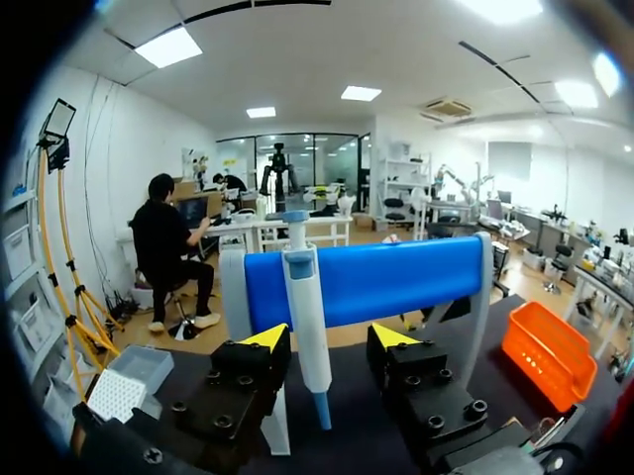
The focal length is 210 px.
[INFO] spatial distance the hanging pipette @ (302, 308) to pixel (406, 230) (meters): 4.35
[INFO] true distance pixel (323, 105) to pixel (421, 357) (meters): 4.67
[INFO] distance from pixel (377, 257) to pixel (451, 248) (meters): 0.09
